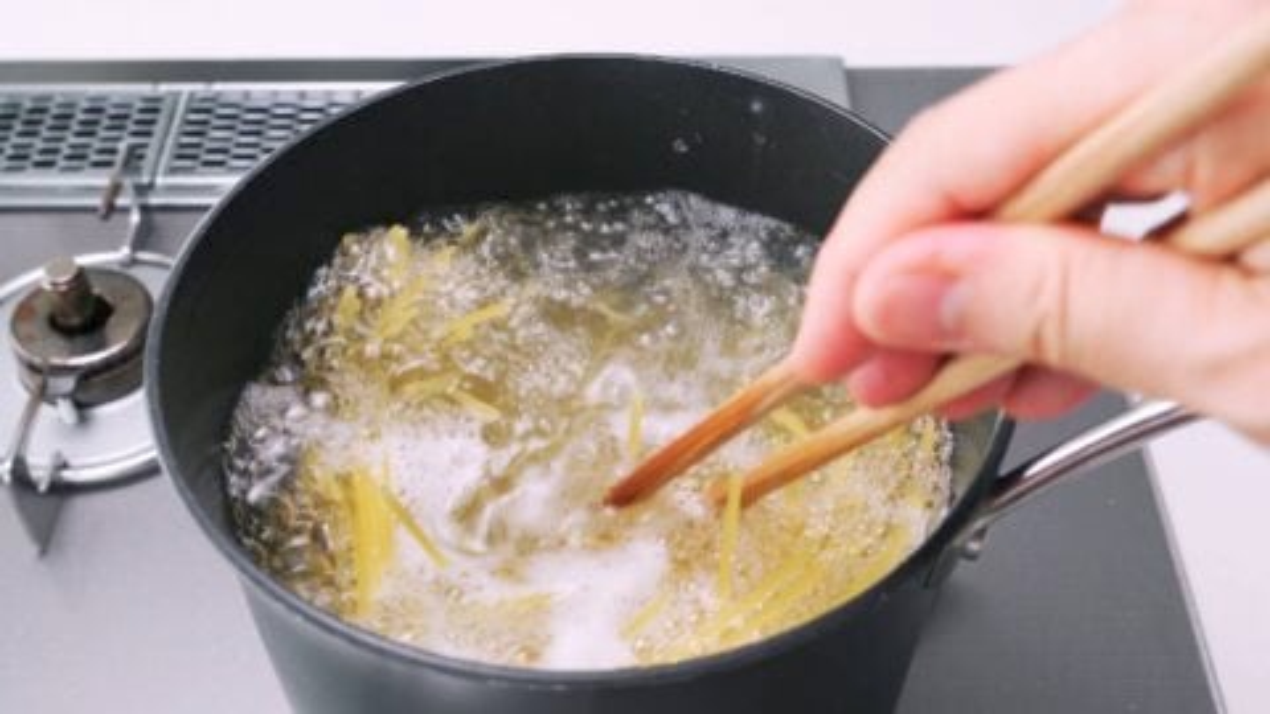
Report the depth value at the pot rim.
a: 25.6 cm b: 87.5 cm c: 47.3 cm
c
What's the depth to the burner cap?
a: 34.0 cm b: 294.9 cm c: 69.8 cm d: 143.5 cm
c
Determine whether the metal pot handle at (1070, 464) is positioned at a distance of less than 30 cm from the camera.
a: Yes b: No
b
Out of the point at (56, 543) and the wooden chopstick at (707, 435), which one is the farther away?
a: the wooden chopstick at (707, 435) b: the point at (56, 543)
b
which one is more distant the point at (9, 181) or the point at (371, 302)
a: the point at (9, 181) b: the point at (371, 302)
a
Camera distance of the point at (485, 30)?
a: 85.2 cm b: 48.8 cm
a
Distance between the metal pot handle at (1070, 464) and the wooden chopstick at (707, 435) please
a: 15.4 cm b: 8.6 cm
b
